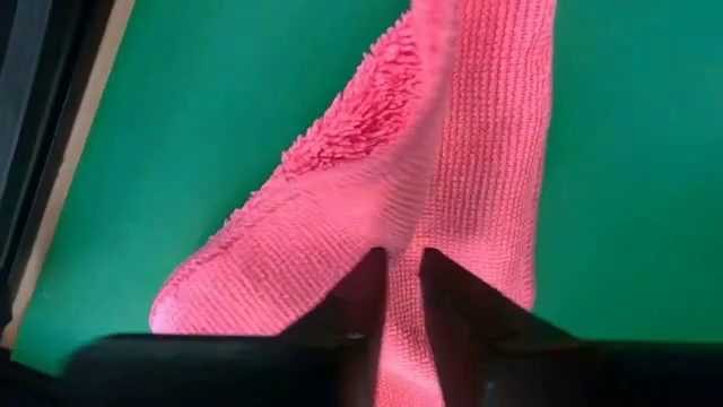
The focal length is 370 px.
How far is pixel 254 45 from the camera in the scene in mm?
101

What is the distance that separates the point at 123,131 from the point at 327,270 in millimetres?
76

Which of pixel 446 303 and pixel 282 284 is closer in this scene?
pixel 446 303

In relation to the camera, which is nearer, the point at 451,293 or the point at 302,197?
the point at 451,293

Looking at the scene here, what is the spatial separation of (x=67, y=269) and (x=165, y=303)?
1.73 inches

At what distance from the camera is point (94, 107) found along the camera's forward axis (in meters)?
0.109

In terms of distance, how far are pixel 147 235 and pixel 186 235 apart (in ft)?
0.046

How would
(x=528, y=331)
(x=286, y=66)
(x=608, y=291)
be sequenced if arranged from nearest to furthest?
(x=528, y=331)
(x=286, y=66)
(x=608, y=291)

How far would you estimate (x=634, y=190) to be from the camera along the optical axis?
0.379 feet

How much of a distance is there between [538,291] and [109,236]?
15.3 cm

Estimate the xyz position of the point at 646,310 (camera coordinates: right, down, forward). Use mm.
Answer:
(104, 38, 133)

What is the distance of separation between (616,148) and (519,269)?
47mm

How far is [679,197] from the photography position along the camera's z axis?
0.381ft

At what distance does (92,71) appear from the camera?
10.5 centimetres

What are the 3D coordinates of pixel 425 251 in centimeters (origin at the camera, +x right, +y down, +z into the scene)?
(1.8, 1.3, 10.9)

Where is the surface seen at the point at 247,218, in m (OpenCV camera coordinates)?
(-0.036, 0.004, 0.112)

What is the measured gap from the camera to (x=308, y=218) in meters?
0.109

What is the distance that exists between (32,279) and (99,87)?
0.078 m

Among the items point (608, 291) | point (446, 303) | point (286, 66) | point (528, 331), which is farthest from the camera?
point (608, 291)

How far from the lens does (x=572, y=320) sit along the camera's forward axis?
0.136 m

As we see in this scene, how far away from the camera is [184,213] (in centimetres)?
12.2

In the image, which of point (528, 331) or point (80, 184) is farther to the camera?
point (80, 184)

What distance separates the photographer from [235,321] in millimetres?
118
